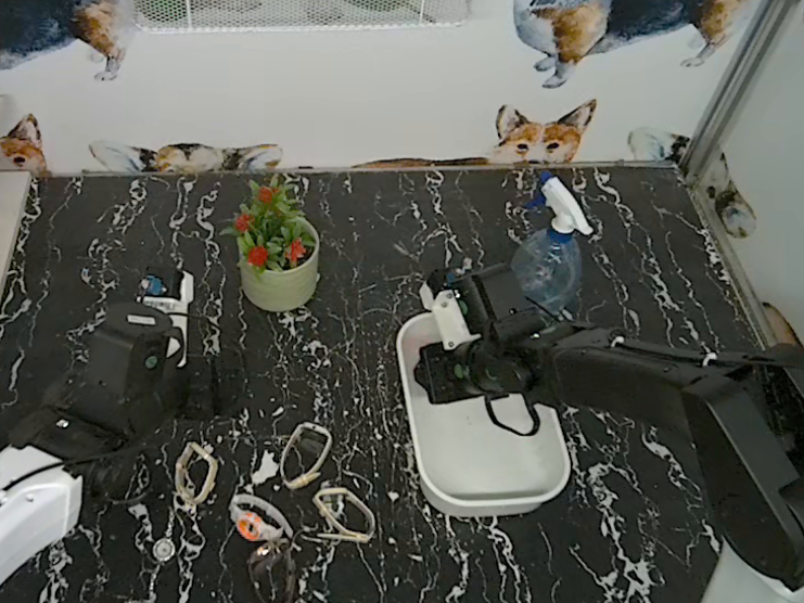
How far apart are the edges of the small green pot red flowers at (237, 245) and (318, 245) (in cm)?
10.3
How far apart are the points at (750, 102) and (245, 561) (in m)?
0.94
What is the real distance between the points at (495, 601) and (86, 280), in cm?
65.1
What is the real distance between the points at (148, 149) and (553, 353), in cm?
75.6
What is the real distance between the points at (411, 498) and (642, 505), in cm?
25.9
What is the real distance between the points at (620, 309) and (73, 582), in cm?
75.9
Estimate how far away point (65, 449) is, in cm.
60.2
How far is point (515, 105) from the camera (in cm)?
120.8
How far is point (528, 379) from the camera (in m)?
0.73
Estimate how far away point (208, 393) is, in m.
0.76
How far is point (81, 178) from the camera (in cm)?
125.2
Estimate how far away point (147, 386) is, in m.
0.67
